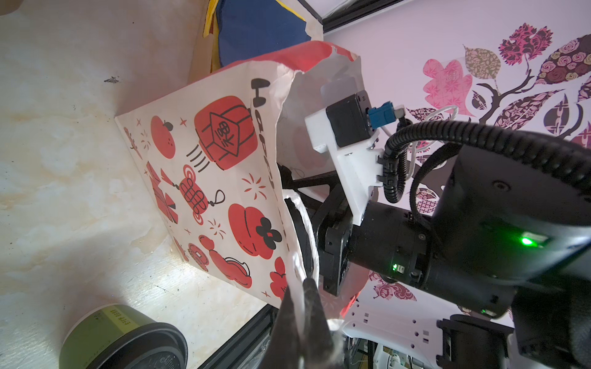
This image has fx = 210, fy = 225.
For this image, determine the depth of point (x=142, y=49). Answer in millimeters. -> 271 mm.
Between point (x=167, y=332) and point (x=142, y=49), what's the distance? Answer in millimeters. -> 316 mm.
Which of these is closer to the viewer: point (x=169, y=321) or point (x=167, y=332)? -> Point (x=167, y=332).
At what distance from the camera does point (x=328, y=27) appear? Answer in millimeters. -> 724 mm.
